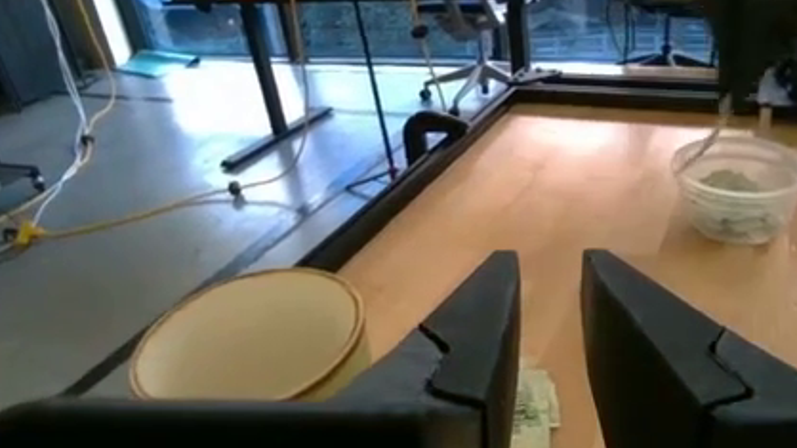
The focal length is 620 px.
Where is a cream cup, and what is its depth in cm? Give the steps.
Pixel: (246, 336)
Edge pixels: (145, 333), (365, 333)
Size in the image = 365 - 145 = 220 px
True size ~ 9.6 cm
Depth = focal length * true size / size in the image = 620 * 9.6 / 220 = 27.1 cm
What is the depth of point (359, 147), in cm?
317.5
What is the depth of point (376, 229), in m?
0.559
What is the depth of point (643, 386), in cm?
7.3
